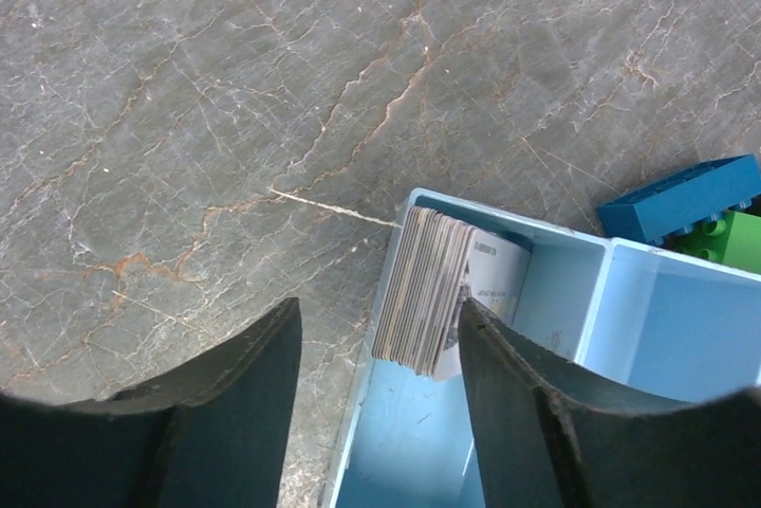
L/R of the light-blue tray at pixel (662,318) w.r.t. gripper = right
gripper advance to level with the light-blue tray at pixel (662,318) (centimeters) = 4.0
